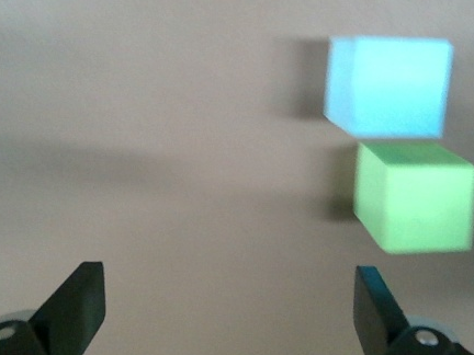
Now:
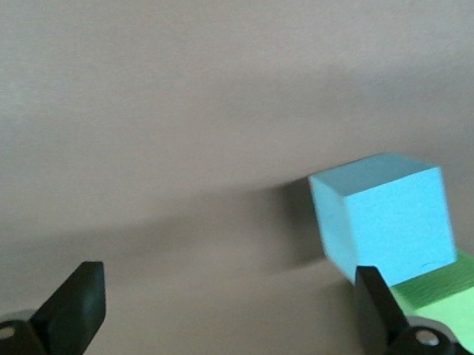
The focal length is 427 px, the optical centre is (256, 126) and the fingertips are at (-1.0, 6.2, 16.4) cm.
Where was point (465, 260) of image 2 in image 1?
[448, 144]
